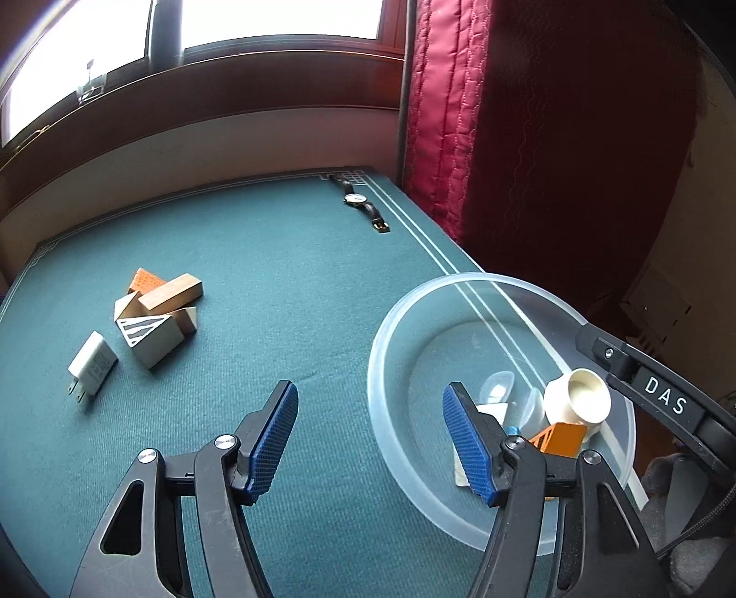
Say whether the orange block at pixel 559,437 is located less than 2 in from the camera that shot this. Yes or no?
No
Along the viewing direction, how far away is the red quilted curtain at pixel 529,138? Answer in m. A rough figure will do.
The red quilted curtain at pixel 529,138 is at a depth of 0.27 m.
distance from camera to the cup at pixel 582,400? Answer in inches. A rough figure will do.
The estimated depth of the cup at pixel 582,400 from the camera is 7 in.
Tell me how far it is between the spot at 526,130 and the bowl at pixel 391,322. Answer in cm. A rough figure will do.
The real-world distance between the spot at 526,130 and the bowl at pixel 391,322 is approximately 30 cm.
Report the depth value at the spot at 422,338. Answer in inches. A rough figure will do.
The spot at 422,338 lies at roughly 8 in from the camera.
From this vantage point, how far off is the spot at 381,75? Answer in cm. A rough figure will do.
The spot at 381,75 sits 38 cm from the camera.
